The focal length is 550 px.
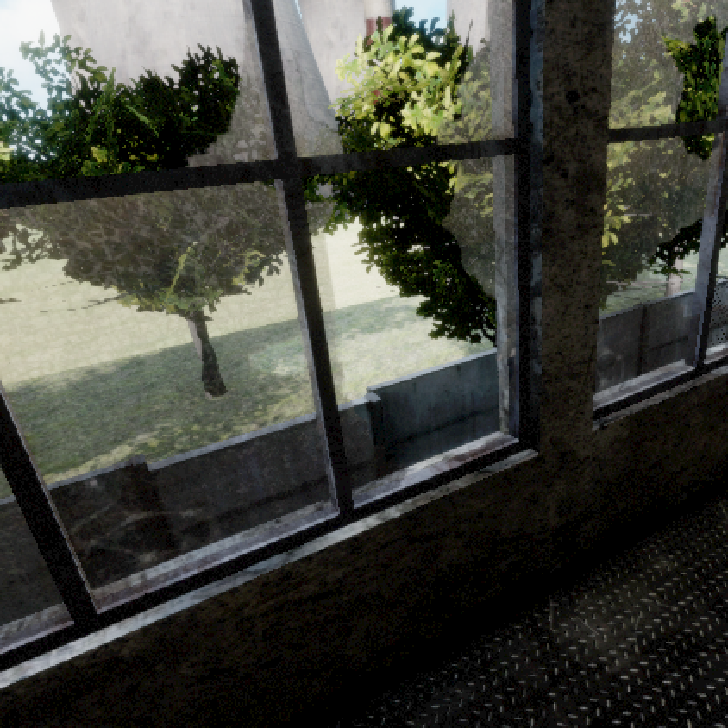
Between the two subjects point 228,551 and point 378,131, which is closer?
point 228,551

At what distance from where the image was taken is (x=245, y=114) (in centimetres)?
1589

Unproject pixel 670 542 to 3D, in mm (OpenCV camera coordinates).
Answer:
(1830, 1067, 3055)

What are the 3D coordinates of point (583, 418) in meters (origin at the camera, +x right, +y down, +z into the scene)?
(1.07, 0.26, 2.56)

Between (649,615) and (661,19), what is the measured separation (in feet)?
59.1

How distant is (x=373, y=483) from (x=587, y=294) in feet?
4.13

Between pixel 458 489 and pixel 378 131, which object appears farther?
pixel 378 131

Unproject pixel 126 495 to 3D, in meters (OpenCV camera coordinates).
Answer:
(-2.68, 1.54, 6.55)

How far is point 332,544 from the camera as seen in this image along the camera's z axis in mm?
2088

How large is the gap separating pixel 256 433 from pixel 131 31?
67.5 metres

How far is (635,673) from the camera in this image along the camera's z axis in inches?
91.0

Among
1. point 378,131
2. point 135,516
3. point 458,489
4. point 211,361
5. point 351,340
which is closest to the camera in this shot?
point 458,489

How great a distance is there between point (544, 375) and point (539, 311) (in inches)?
11.4

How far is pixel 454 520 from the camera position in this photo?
235 centimetres

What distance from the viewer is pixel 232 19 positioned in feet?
201

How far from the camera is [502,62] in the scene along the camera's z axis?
7.00 feet

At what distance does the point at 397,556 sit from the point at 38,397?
838 inches

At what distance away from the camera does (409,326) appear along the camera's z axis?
2312cm

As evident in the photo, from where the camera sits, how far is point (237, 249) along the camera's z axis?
57.5ft

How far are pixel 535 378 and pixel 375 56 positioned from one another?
8612 mm

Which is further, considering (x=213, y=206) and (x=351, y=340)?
(x=351, y=340)

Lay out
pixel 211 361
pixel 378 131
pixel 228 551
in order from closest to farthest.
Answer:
pixel 228 551 → pixel 378 131 → pixel 211 361

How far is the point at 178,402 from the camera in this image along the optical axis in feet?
60.0
